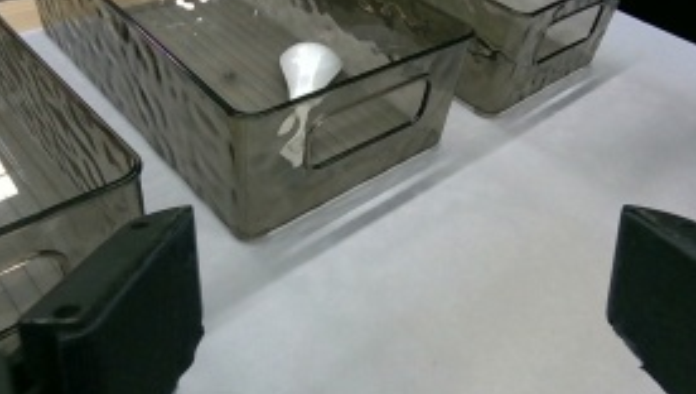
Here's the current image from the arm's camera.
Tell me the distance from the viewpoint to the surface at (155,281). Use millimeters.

79mm.

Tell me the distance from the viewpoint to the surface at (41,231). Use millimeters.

173mm.

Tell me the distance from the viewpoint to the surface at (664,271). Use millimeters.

81mm.

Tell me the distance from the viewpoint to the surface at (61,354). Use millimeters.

62mm.

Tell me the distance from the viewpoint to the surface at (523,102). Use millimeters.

394mm.

